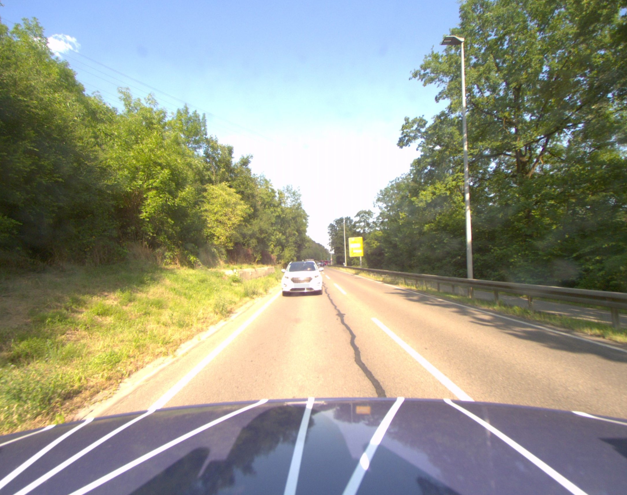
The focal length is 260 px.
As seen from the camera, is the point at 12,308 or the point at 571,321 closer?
the point at 12,308

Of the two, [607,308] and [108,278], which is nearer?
[607,308]

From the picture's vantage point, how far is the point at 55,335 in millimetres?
4758

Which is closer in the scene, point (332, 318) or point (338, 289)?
point (332, 318)

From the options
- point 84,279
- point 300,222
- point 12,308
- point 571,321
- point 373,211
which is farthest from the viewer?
point 373,211

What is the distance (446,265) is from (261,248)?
19.2m

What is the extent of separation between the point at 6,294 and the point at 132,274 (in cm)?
467

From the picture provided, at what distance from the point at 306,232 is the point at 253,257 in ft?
114

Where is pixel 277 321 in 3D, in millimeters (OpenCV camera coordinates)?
(-1040, 2170, 7601)

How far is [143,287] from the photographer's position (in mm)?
8771

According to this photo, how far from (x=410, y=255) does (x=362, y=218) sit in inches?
1843

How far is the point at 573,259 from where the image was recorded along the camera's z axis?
380 inches

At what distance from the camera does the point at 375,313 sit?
329 inches

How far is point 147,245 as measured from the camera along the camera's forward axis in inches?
540

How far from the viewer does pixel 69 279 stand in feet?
24.5

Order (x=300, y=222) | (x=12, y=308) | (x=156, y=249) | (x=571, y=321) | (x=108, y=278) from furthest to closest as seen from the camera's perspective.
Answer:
(x=300, y=222) → (x=156, y=249) → (x=108, y=278) → (x=571, y=321) → (x=12, y=308)

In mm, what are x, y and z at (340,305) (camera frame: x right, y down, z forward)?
(1047, 2246, 10008)

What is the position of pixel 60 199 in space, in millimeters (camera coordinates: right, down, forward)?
(-7269, -1371, 7687)

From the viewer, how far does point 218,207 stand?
2027 centimetres

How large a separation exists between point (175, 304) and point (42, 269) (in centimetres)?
363

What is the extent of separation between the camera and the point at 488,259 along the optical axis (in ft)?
46.1

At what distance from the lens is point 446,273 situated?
18230mm

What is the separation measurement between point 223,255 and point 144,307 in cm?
1341
